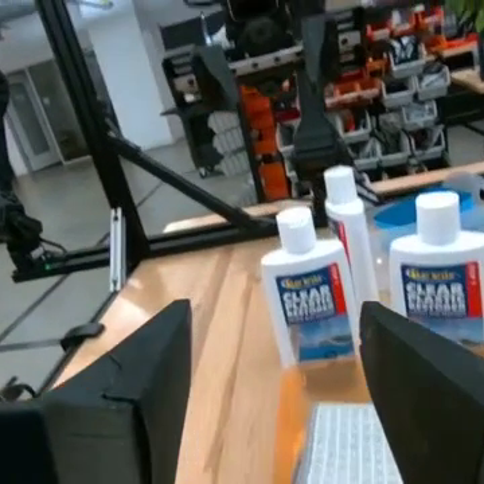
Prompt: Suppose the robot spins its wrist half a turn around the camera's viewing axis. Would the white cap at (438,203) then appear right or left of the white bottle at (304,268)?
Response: left

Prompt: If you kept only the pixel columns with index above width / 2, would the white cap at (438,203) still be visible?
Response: yes

